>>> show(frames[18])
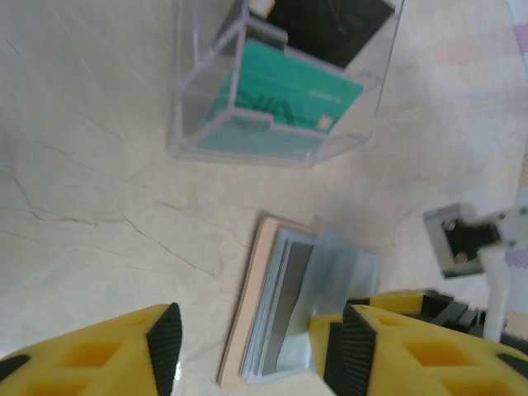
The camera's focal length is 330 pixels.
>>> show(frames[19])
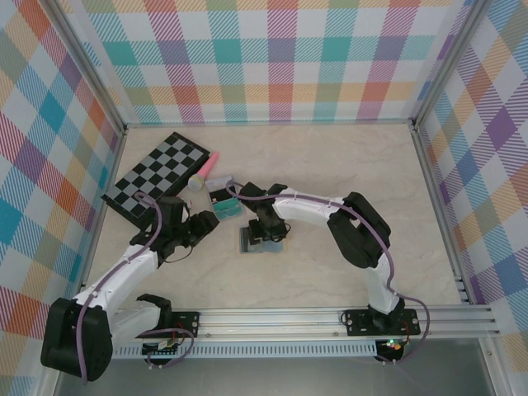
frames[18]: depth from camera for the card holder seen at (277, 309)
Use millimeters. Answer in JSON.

{"answer_mm": 209}

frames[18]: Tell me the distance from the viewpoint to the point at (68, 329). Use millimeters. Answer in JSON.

{"answer_mm": 135}

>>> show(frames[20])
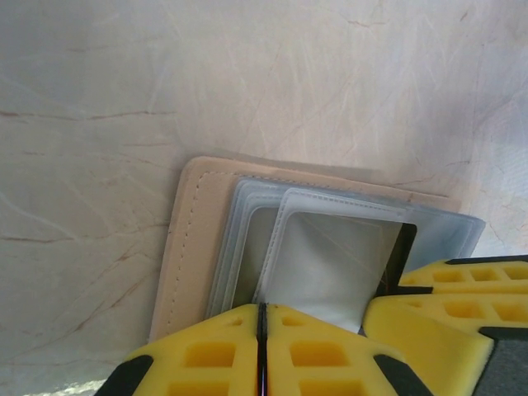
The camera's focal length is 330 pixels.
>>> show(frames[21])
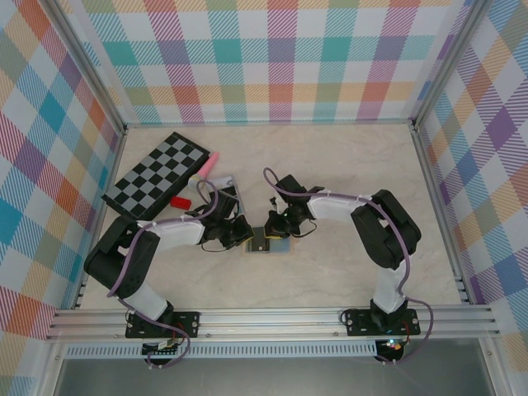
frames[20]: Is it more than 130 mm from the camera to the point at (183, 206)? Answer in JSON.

{"answer": false}

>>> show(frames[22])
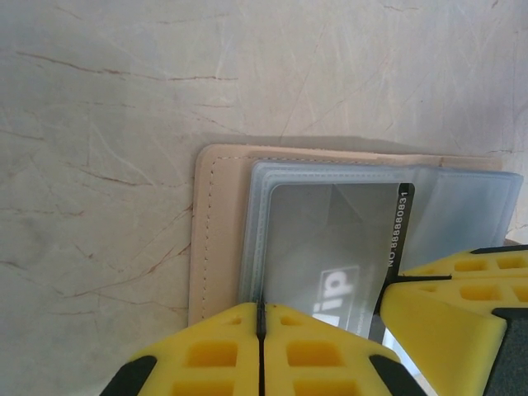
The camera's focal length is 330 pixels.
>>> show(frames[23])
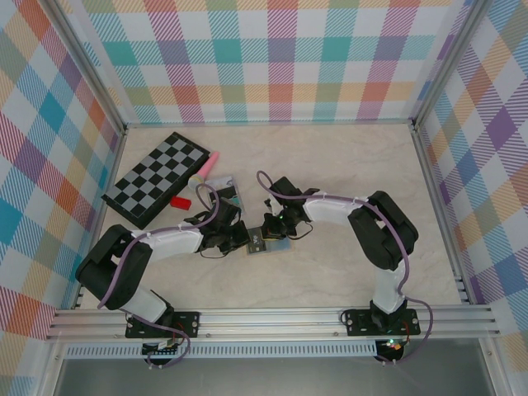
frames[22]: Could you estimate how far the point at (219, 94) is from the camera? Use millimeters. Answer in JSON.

{"answer_mm": 80}

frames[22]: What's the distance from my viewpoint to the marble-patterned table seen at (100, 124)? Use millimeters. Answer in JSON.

{"answer_mm": 68}

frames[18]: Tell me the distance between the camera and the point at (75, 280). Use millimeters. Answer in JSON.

{"answer_mm": 135}

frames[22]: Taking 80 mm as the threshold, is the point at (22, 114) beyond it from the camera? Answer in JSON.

{"answer": false}

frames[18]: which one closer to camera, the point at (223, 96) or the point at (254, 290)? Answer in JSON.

{"answer": "point at (223, 96)"}

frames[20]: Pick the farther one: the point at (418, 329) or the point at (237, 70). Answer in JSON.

{"answer": "point at (418, 329)"}

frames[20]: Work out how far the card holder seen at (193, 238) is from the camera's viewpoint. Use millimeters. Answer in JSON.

{"answer_mm": 80}

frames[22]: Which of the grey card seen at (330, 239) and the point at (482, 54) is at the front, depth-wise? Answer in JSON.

{"answer": "grey card seen at (330, 239)"}

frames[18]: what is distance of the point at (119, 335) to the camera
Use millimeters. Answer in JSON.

{"answer_mm": 70}

